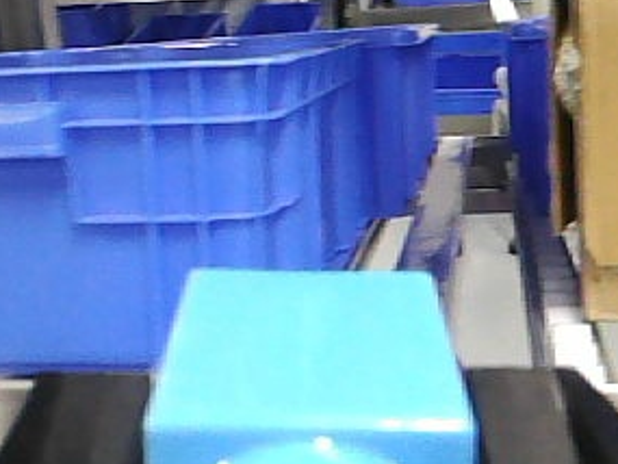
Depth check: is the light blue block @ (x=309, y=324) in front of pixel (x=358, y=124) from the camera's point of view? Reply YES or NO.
YES

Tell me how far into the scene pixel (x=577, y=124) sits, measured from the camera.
59.1 cm

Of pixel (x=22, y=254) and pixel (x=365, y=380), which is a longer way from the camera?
pixel (x=22, y=254)

